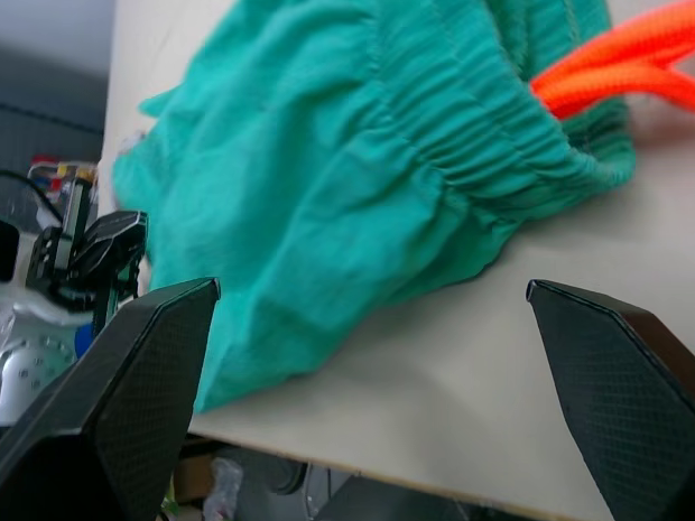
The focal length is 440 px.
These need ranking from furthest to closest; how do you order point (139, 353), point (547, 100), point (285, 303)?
point (285, 303), point (547, 100), point (139, 353)

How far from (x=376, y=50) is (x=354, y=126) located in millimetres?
19

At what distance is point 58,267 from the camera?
11.53 inches

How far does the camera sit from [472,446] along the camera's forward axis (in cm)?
13.2

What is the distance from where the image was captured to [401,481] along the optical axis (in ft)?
0.512

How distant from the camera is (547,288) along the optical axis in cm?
9.3

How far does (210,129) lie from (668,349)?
0.521 feet

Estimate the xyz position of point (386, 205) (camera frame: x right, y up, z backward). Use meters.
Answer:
(0.011, 0.015, -0.121)

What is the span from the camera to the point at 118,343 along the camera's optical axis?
6.5 centimetres

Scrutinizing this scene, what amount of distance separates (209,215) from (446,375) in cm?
9.9

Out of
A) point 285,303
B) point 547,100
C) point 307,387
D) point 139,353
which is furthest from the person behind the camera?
point 307,387

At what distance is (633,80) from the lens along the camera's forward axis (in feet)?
0.291

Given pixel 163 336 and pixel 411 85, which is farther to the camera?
pixel 411 85

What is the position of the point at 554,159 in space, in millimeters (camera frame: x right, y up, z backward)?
(45, 22, -95)

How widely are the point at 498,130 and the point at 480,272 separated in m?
0.046

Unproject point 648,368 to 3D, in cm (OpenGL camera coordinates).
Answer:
(4.4, -1.6, -6.3)

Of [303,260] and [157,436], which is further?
[303,260]

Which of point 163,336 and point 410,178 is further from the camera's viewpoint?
point 410,178

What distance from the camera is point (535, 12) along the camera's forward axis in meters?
0.112

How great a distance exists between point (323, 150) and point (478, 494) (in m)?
0.110

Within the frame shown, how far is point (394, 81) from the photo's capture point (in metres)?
0.110

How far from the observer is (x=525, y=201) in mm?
108

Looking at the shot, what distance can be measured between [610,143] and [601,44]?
23mm
